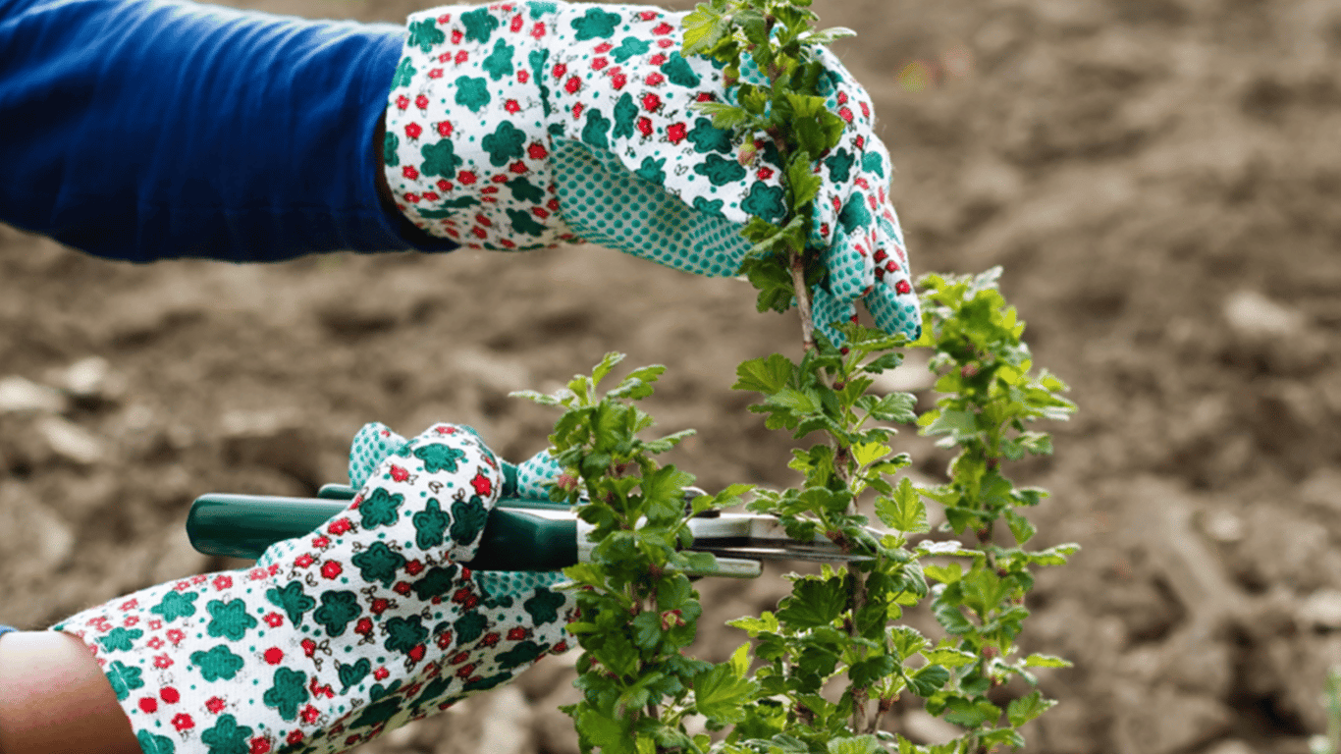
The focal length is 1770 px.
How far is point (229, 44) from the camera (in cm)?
65.7
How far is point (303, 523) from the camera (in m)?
0.555
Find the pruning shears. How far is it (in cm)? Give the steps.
Pixel: (503, 533)
Edge pixels: (187, 522), (852, 555)
Apparent size = sqrt((852 - 187)^2 + (555 - 522)^2) = 666 px
True size: about 20.5 cm
Distance from the camera = focal length * true size / apparent size = 1770 * 20.5 / 666 = 54.5 cm
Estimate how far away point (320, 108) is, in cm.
63.6
